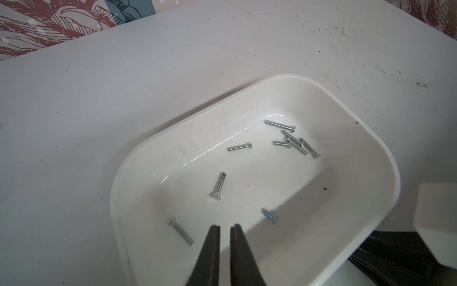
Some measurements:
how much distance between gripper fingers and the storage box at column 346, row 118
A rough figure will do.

I estimate 176 millimetres.

